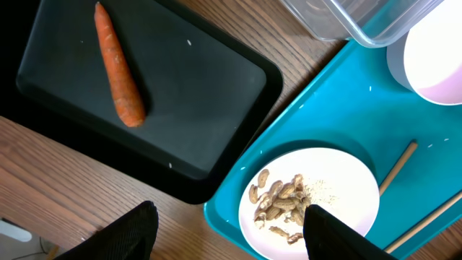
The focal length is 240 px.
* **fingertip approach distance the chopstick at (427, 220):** 18 centimetres
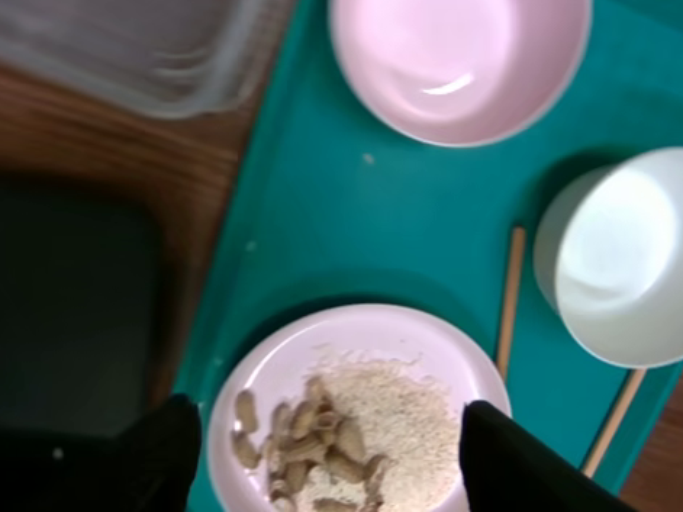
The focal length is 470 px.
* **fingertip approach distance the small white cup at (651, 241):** 19 centimetres
